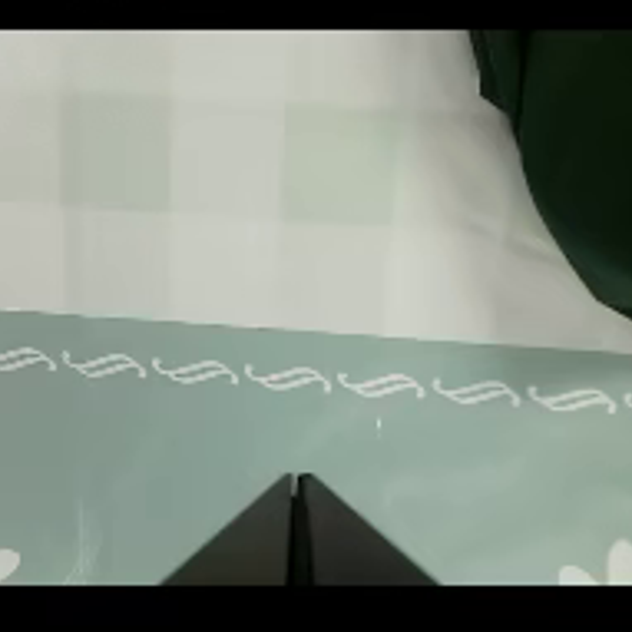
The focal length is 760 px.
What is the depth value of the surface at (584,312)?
0.292 meters.
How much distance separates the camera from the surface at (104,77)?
0.274 meters.
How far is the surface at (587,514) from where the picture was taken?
0.312 meters.
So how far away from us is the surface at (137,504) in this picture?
0.317 meters.
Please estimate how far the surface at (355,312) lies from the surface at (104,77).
0.126 meters.
